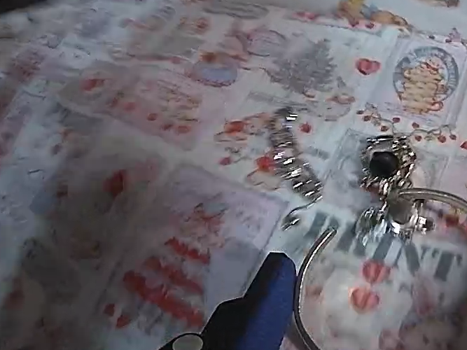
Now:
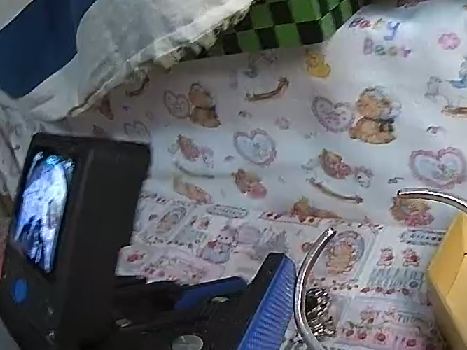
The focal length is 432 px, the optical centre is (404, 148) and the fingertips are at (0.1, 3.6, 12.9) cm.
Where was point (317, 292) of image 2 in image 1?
[391, 142]
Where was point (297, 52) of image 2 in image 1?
out of view
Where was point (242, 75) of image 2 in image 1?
out of view
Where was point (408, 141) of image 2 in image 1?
out of view
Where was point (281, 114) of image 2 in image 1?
out of view
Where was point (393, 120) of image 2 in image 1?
out of view
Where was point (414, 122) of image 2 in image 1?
out of view
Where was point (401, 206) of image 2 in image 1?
out of view
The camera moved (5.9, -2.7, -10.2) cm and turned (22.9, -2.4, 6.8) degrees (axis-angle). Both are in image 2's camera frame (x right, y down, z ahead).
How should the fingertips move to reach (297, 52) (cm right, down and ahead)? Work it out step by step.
Match in image 1: out of view, so can't triangulate
Depth by eye ≈ 24.3 cm
Right of the camera ≈ -6.2 cm
Down from the camera ≈ -5.6 cm
From the fingertips = (right, down, depth) - fingertips = (-6.2, -5.6, 24.3) - (0.1, 3.6, 12.9) = (-6.3, -9.2, 11.4) cm
If I closed now, would that point be between the fingertips? no
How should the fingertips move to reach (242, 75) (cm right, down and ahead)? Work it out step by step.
Match in image 1: out of view, so can't triangulate
Depth by eye ≈ 26.5 cm
Right of the camera ≈ -10.5 cm
Down from the camera ≈ -4.7 cm
From the fingertips = (right, down, depth) - fingertips = (-10.5, -4.7, 26.5) - (0.1, 3.6, 12.9) = (-10.6, -8.3, 13.6) cm
If I closed now, would that point be between the fingertips? no
